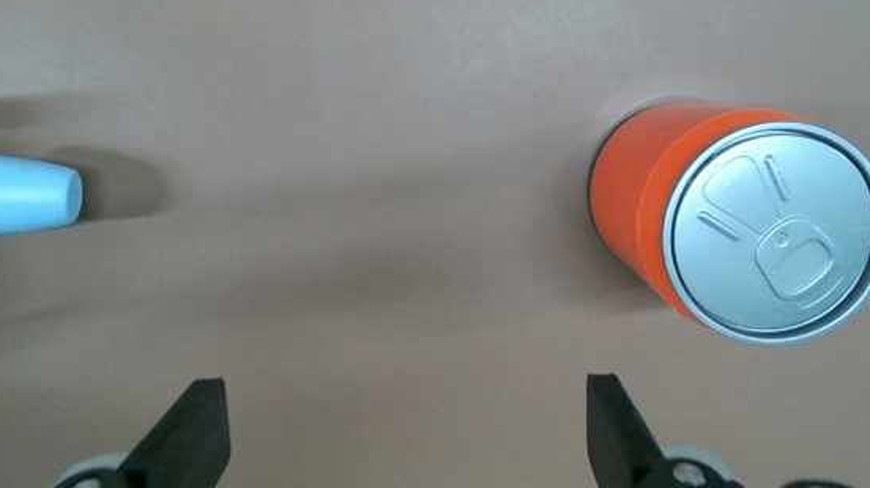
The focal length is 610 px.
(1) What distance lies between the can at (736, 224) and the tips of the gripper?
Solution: Approximately 14 in.
